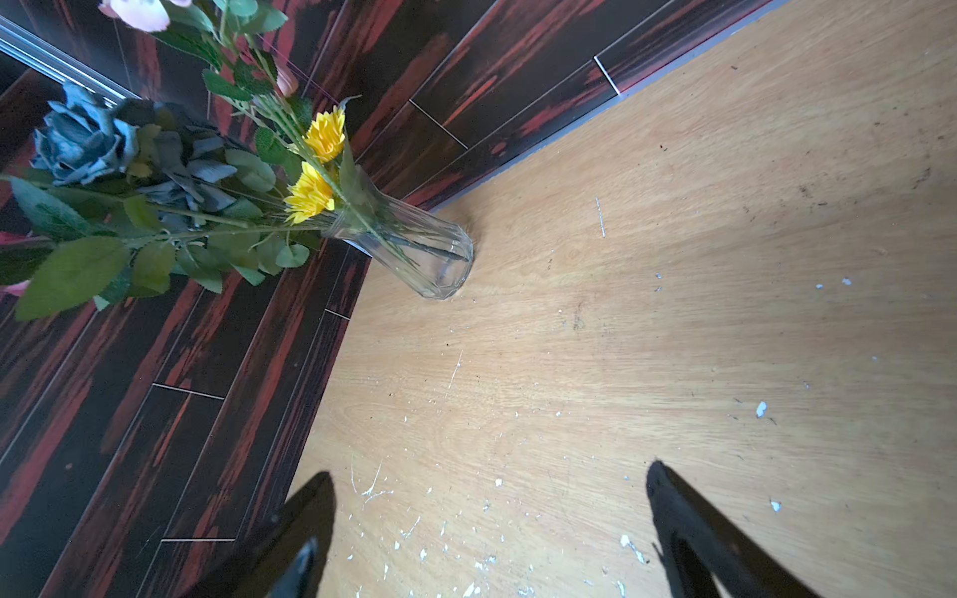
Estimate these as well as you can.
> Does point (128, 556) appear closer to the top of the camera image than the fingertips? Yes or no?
No
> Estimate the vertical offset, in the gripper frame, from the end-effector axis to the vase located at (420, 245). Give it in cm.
Down by 5.1 centimetres
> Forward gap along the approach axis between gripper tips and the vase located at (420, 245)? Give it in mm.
351 millimetres
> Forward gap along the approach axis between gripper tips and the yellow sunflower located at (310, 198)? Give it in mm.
307 millimetres
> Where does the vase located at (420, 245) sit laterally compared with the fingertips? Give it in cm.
Left by 8.6 centimetres
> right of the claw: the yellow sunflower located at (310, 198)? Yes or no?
No
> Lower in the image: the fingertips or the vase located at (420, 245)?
The fingertips
